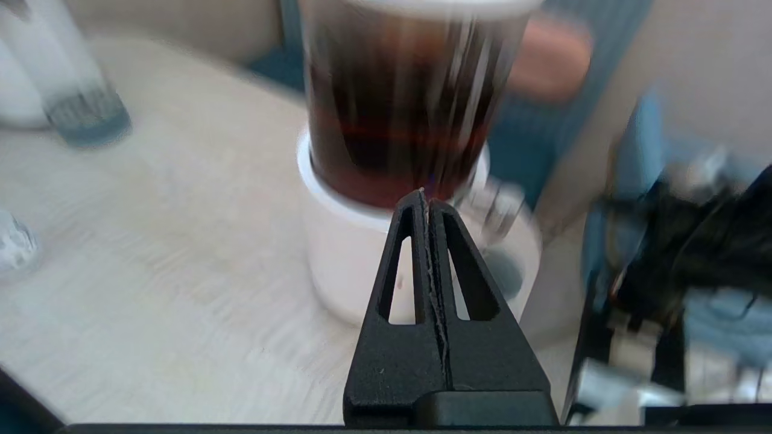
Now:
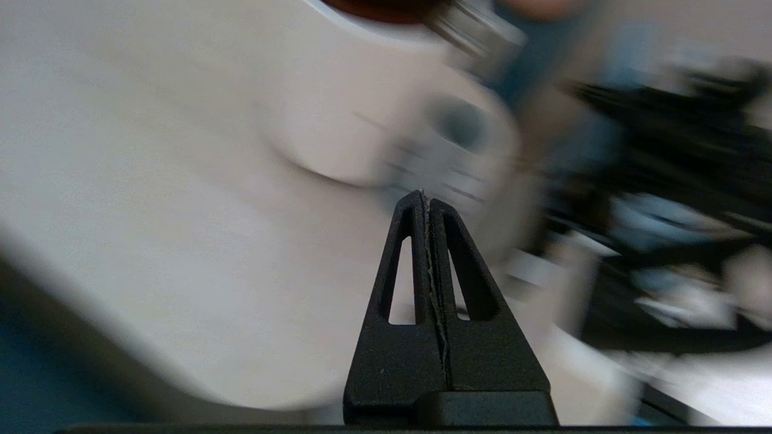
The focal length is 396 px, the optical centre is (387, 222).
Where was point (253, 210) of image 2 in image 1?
[328, 354]
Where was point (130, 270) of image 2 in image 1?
out of view
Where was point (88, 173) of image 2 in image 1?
[184, 341]
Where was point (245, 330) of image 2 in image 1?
out of view
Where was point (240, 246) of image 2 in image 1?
[320, 397]
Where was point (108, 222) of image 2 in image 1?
[204, 389]
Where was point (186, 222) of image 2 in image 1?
[270, 378]
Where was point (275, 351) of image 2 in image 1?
out of view
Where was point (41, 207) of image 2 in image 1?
[151, 382]
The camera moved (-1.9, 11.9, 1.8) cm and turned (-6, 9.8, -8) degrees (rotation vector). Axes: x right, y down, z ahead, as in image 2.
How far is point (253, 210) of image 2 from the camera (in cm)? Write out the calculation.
Match in image 1: (328, 354)
Lens distortion: small
Corrected for the turn = (328, 354) rotated by (6, -9.8, 8) degrees = (244, 300)
Parallax in y = 300 - 210 = 90 px
Pixels from centre = 300 - 222 = 78 px
Depth = (focal length * move down - pixels from centre * move ahead) / parallax = (396 * 11.9 - 78 * 1.8) / 90 = (4712.4 - 140.4) / 90 = 4572 / 90 = 50.8 cm
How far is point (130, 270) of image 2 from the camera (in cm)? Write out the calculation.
Match in image 1: out of view, so can't triangulate
Estimated depth ≈ 42.5 cm
